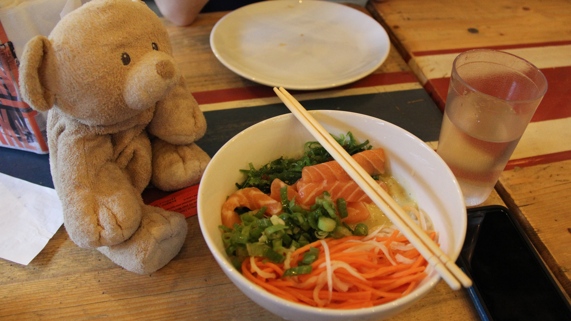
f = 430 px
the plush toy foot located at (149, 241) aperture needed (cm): 4.1
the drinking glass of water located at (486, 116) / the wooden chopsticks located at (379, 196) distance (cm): 11.1
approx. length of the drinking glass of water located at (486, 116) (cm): 12.0
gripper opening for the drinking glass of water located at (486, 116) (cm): 6.2
